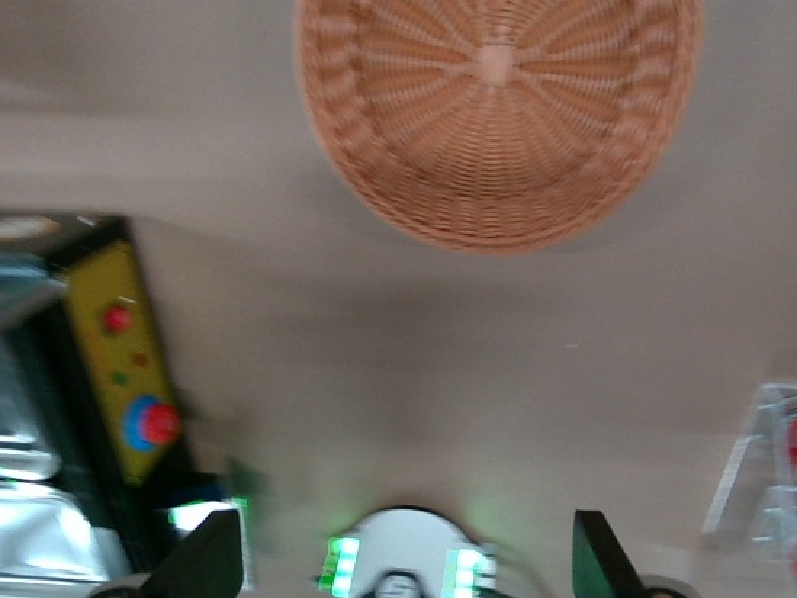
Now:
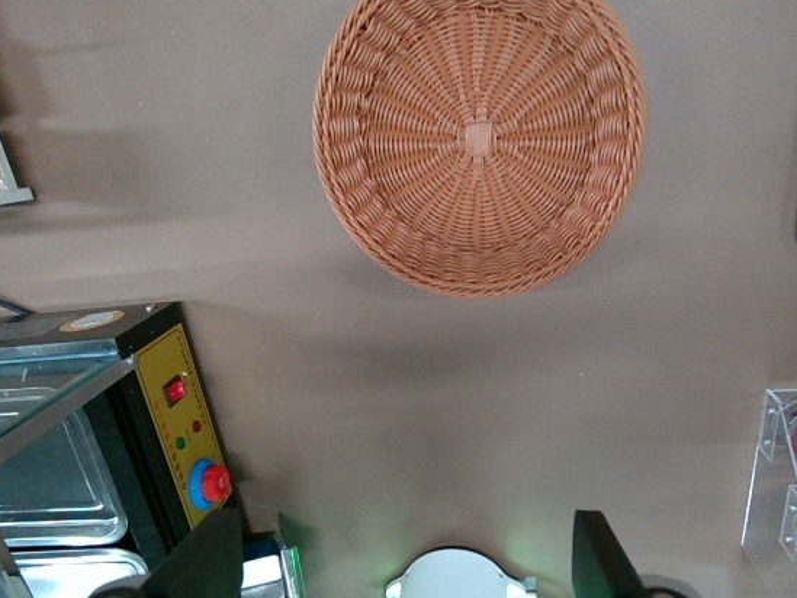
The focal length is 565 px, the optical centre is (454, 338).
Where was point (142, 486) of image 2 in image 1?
[71, 424]
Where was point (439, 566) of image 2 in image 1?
[395, 527]
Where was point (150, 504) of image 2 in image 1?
[80, 443]
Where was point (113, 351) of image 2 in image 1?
[42, 272]
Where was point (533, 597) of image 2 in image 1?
[491, 562]
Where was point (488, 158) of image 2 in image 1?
[503, 89]
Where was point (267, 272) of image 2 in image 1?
[231, 193]
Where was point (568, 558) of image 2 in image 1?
[530, 528]
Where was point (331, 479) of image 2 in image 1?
[288, 427]
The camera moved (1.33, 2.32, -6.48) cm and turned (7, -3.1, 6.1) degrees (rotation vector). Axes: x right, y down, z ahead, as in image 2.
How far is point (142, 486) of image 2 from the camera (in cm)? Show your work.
Same point in image 1: (71, 424)
Lens distortion: small
Without the rotation = (71, 424) rotated by (-7, 3.1, -6.1) degrees = (118, 531)
Shift in y = 531 - 486 = 45 px
Pixels from centre = 531 - 338 = 193 px
Depth = (focal length * move down - pixels from centre * move ahead) / shift = (565 * 2.32 - 193 * (-6.48)) / 45 = (1310.8 - (-1250.64)) / 45 = 2561.44 / 45 = 56.9 cm
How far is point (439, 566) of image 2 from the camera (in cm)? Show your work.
Same point in image 1: (395, 527)
Lens distortion: small
Without the rotation = (395, 527) rotated by (-7, 3.1, -6.1) degrees = (449, 610)
Shift in y = 610 - 566 = 44 px
Pixels from centre = 610 - 338 = 272 px
Depth = (focal length * move down - pixels from centre * move ahead) / shift = (565 * 2.32 - 272 * (-6.48)) / 44 = (1310.8 - (-1762.56)) / 44 = 3073.36 / 44 = 69.8 cm
